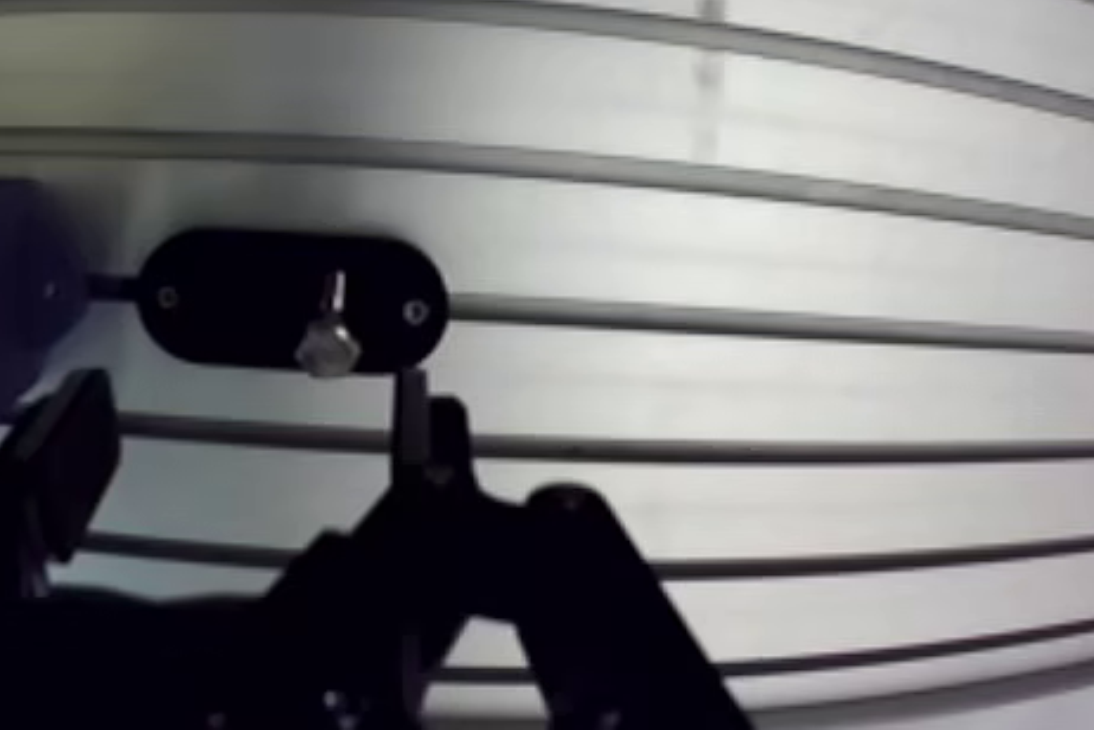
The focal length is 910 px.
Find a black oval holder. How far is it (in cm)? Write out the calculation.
Location: (230, 285)
Edges: (284, 367), (291, 232)
Size in the image = sqrt((291 - 284)^2 + (367 - 232)^2) = 135 px
True size: about 4.4 cm
Depth = focal length * true size / size in the image = 910 * 4.4 / 135 = 29.7 cm
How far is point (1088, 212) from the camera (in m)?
0.305
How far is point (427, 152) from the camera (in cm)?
30.3
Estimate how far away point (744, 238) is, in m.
0.305
